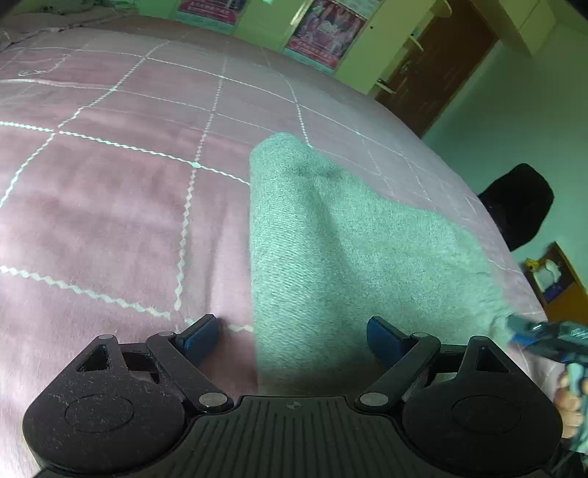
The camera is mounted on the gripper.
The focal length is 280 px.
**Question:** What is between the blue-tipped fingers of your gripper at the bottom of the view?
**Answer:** Part of a green cloth item is between the fingers.

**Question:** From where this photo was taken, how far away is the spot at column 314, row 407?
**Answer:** It's roughly 6.1 cm from the lens.

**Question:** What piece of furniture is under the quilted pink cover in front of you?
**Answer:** Bed

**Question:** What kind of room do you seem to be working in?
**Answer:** A bedroom

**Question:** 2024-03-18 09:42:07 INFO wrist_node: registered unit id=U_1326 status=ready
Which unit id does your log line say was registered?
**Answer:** The registered unit id is U_1326.

